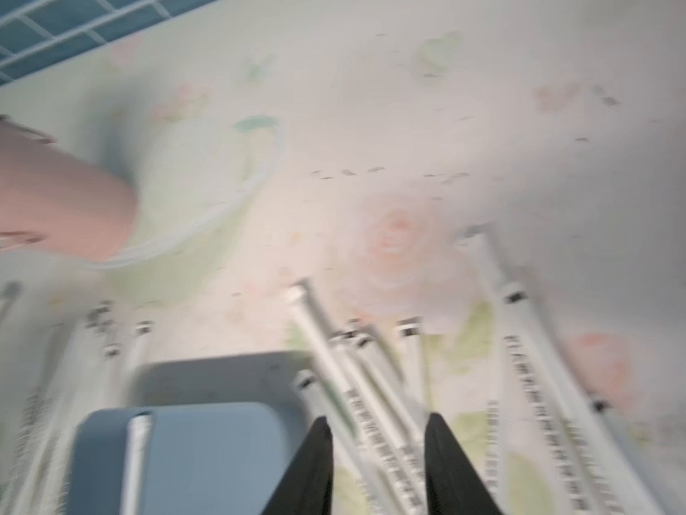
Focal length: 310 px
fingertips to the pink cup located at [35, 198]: 0.333 meters
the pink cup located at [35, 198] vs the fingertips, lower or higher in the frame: higher
